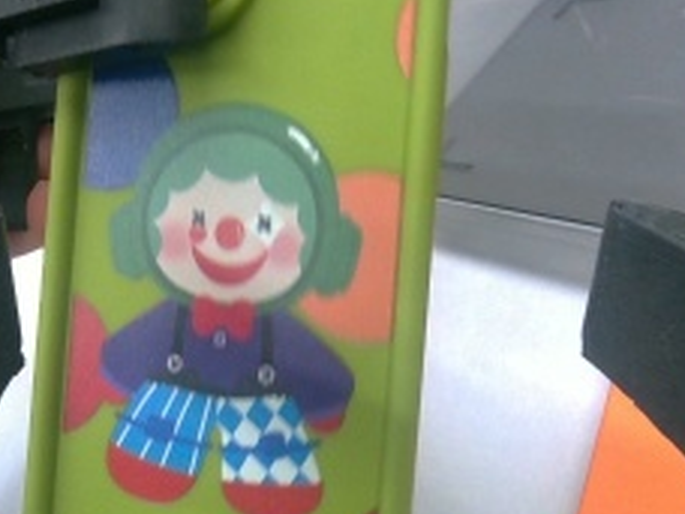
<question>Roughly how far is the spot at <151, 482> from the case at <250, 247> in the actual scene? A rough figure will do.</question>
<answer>4 centimeters</answer>
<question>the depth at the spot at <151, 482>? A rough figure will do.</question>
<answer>10 centimeters</answer>
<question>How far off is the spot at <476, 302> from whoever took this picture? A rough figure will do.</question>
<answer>24 centimeters</answer>
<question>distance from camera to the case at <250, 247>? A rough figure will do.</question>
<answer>10 centimeters</answer>
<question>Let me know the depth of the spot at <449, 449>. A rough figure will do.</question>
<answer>20 centimeters</answer>
